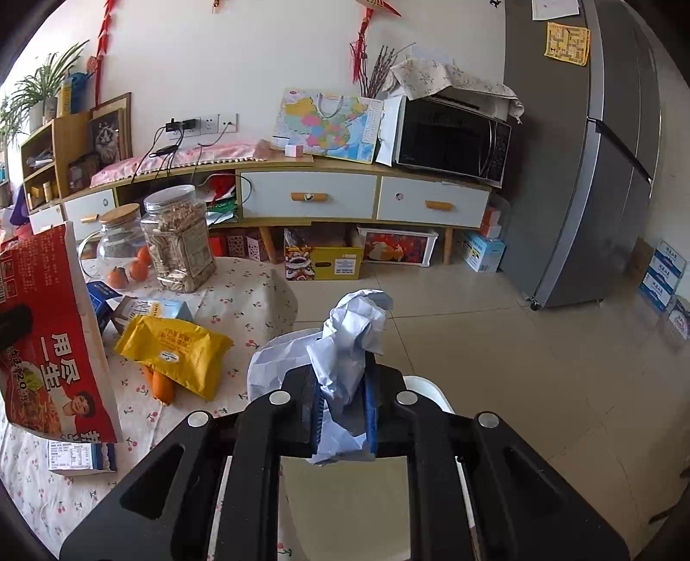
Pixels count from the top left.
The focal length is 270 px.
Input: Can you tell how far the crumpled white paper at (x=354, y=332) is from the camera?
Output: Approx. 93 mm.
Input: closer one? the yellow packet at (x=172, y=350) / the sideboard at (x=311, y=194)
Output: The yellow packet.
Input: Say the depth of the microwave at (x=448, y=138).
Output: Approx. 755 mm.
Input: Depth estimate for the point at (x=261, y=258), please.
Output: Approx. 1029 mm.
